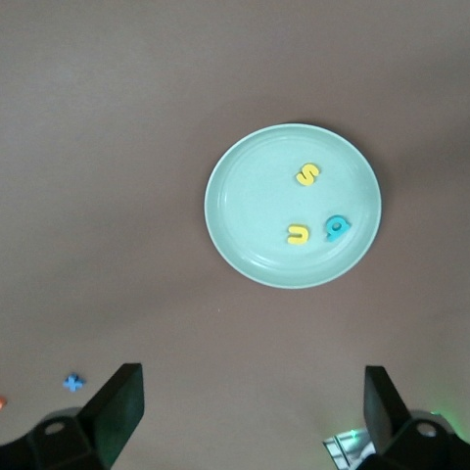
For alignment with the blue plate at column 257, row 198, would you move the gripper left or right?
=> left
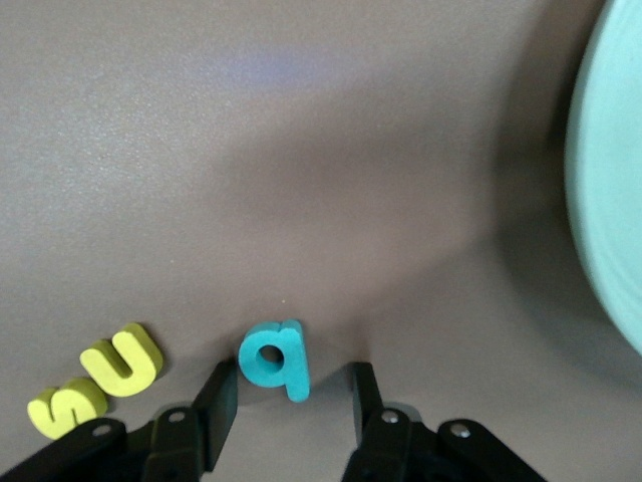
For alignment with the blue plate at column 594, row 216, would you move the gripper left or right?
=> right
